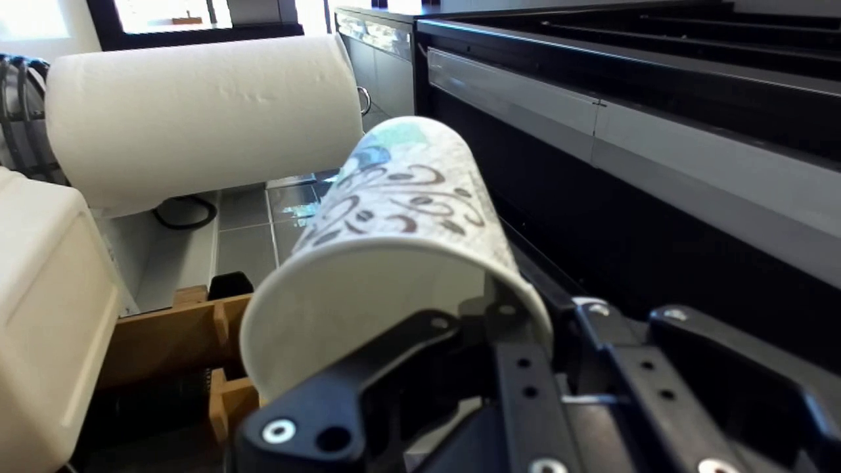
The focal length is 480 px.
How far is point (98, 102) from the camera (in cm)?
43.7
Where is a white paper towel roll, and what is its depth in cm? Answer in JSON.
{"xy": [182, 120], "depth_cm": 45.2}
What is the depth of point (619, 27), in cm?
114.1
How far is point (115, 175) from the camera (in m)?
0.46
